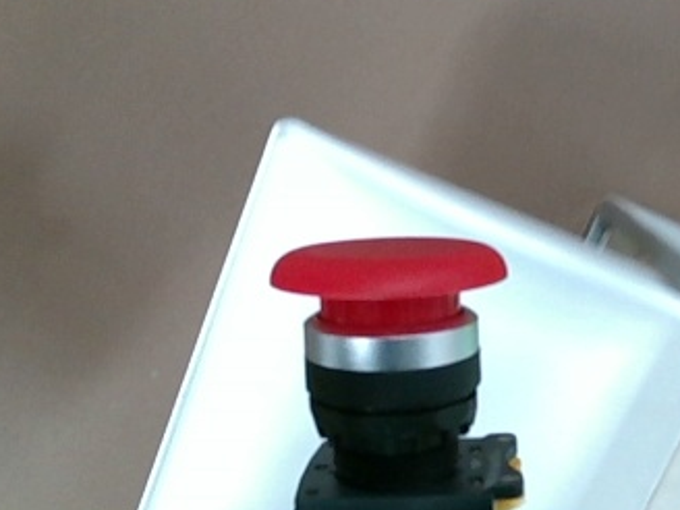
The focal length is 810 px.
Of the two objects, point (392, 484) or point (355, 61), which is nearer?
point (392, 484)

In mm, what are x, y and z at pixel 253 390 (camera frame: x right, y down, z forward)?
(-36, 58, 352)

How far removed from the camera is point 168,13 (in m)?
0.467

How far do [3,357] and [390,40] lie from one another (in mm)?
314

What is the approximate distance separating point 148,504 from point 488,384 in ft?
0.530

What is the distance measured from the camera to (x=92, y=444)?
0.545 m

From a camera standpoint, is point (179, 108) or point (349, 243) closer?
point (349, 243)

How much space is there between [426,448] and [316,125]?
1.158 ft

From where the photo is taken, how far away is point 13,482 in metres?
0.561

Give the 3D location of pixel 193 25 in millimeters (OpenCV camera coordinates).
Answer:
(-80, -128, 466)

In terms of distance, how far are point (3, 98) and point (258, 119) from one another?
0.148m

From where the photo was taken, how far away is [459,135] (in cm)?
45.7

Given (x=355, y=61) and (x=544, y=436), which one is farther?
(x=355, y=61)

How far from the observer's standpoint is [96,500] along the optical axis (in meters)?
0.557

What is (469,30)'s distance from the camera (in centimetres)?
44.2

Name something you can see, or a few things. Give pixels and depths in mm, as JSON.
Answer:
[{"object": "red cap", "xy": [386, 272], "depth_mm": 130}]

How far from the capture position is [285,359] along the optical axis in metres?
0.347

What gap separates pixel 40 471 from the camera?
21.90 inches
